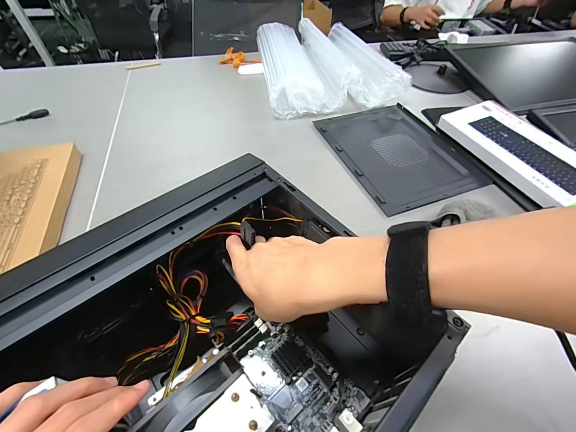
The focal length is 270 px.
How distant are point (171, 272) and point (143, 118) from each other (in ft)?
1.954

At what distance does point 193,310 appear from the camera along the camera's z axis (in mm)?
308

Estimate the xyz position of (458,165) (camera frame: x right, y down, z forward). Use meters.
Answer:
(0.381, -0.112, 0.602)

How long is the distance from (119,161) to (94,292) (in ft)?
1.549

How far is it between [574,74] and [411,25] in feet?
2.488

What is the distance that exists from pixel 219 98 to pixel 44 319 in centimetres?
83.2

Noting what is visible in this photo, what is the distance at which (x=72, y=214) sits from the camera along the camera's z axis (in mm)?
488

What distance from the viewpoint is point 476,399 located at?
324 mm

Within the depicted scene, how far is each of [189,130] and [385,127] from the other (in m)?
0.548

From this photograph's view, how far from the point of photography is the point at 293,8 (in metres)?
1.054

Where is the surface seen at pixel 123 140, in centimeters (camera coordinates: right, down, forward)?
(-39.5, -18.2, 64.7)

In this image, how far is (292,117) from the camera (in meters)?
0.714

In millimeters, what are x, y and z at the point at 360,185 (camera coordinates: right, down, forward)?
(150, -63, 555)

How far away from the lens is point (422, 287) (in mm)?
135

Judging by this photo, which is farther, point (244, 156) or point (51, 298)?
point (244, 156)

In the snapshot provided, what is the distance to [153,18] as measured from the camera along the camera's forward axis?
1573 millimetres

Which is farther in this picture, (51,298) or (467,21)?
(467,21)

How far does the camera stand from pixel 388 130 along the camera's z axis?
69.7cm

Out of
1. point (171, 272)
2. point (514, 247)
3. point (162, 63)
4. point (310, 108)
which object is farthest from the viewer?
point (162, 63)

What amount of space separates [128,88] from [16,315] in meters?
0.792

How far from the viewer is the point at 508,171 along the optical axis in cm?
53.1

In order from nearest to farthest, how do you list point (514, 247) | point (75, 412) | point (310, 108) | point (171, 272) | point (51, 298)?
1. point (514, 247)
2. point (75, 412)
3. point (51, 298)
4. point (171, 272)
5. point (310, 108)

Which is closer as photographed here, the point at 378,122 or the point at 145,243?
the point at 145,243
